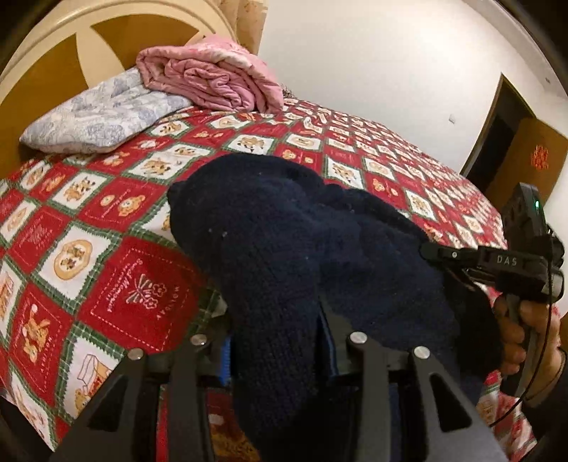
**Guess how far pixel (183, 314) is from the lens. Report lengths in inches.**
5.5 in

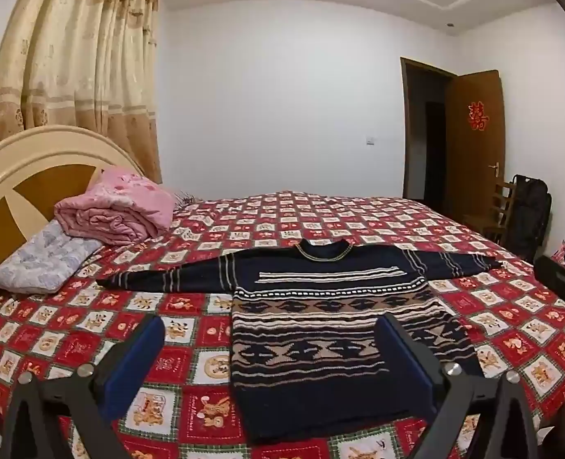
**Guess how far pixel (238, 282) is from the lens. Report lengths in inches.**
23.1 in

